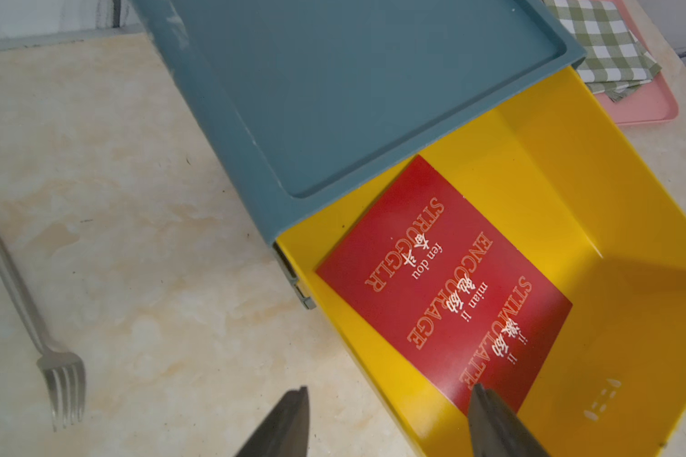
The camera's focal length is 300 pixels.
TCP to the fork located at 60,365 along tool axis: 12 centimeters.
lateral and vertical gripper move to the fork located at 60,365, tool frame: Left by 27 centimeters, then down by 13 centimeters.
